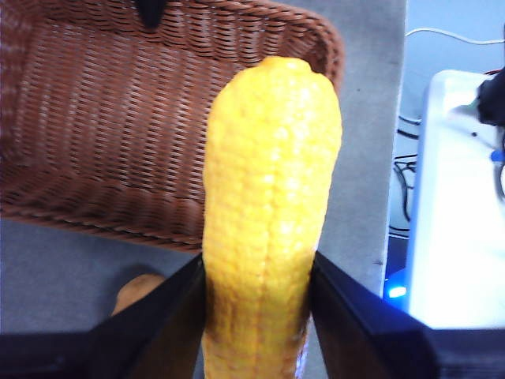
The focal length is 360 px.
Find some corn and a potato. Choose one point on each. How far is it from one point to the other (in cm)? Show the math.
Corn: pixel (270, 205), depth: about 9.8 cm
Potato: pixel (136, 291), depth: about 33.0 cm
Offset across the image: about 14.6 cm
Depth offset = 33.0 - 9.8 = 23.2 cm
Straight-line distance = sqrt(offset across the image^2 + depth offset^2) = sqrt(14.6^2 + 23.2^2) = 27.4 cm
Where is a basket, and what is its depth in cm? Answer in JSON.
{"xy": [111, 118], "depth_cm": 36.1}
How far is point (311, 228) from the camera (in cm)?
10.5
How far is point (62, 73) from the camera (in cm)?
36.4
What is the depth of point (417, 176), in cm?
41.0
